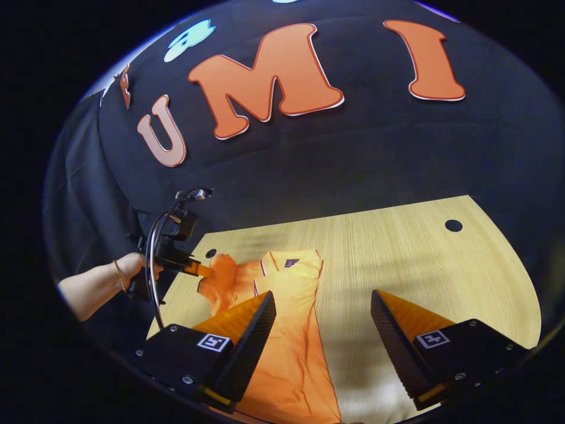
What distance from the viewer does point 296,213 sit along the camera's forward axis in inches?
25.45

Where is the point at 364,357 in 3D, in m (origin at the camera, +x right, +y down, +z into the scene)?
(0.122, 0.284, 0.206)

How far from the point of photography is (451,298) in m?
0.214

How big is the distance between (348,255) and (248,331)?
1.347ft

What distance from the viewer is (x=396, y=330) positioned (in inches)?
2.76

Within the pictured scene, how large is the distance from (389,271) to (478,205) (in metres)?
0.450

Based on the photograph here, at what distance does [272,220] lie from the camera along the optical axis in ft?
2.286

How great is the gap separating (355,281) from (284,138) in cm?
42.9

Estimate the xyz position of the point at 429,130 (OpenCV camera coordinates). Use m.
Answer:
(0.345, -0.236, 0.315)

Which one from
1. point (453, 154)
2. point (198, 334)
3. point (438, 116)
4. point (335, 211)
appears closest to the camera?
point (198, 334)

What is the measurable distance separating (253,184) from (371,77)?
475 millimetres

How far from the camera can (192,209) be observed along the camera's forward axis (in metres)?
0.757

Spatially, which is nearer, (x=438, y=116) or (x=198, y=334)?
(x=198, y=334)

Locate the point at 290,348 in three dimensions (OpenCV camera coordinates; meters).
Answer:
(-0.001, 0.294, 0.271)

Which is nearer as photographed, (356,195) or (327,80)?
(327,80)

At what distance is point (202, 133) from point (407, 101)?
546mm

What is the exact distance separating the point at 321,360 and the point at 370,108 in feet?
1.953

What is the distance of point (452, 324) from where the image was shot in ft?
0.174

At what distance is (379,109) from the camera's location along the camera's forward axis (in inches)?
12.94

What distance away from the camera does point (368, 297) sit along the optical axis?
319mm

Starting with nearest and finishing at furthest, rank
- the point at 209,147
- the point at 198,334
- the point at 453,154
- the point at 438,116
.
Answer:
the point at 198,334 → the point at 438,116 → the point at 453,154 → the point at 209,147

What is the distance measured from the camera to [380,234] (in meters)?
0.462

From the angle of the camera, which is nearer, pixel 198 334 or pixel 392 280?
pixel 198 334
